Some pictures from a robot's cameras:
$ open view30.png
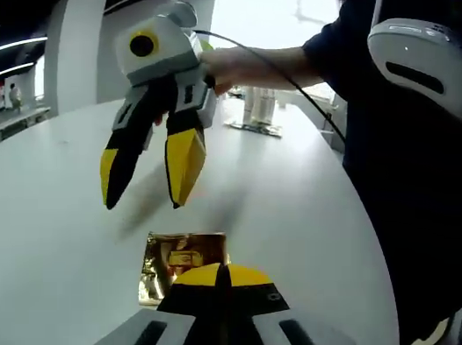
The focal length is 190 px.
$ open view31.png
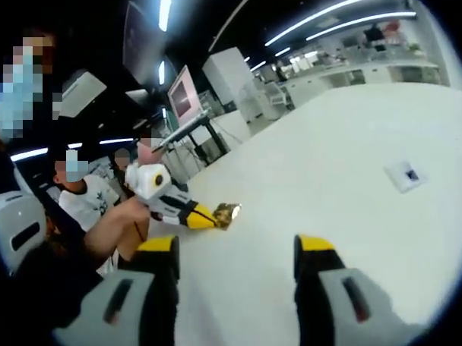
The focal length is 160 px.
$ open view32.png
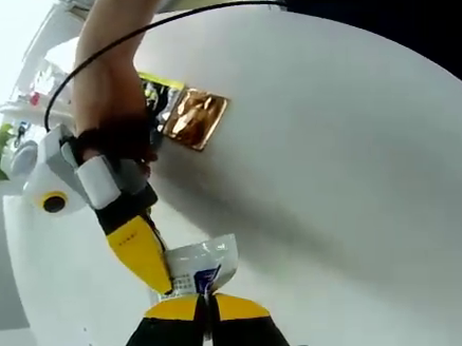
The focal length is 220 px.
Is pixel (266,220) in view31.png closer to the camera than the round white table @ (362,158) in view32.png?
Nope.
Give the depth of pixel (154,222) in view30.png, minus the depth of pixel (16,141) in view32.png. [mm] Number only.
-619
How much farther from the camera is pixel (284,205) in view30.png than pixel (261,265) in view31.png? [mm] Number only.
30
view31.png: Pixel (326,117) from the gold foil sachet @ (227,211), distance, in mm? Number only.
439
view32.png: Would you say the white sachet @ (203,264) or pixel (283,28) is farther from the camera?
pixel (283,28)
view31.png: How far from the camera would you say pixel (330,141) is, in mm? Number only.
315
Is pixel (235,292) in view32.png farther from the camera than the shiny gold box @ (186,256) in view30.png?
Yep.
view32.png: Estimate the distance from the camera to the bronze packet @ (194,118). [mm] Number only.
240
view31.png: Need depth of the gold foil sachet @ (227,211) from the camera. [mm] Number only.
301
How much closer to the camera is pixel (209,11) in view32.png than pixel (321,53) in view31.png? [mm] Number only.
2796
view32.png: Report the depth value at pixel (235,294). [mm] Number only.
187
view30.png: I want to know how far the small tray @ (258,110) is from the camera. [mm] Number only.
548
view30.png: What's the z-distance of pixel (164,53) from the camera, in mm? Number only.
136
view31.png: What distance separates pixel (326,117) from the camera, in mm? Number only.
438
